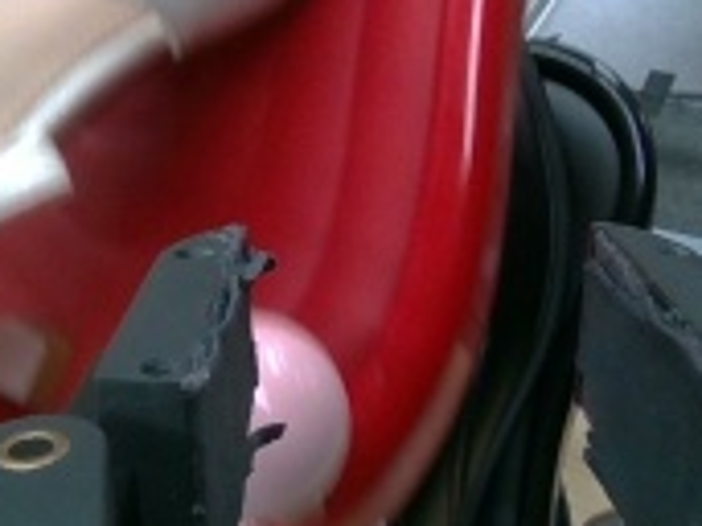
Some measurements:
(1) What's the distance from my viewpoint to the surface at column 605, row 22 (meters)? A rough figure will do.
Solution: 1.82
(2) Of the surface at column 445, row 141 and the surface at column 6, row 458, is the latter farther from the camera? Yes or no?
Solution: no
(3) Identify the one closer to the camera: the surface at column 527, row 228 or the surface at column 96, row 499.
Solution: surface at column 96, row 499
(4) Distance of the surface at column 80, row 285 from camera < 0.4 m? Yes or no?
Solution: yes
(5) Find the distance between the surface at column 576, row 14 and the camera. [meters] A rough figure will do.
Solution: 1.86
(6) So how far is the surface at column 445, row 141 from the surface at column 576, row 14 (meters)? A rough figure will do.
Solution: 1.83
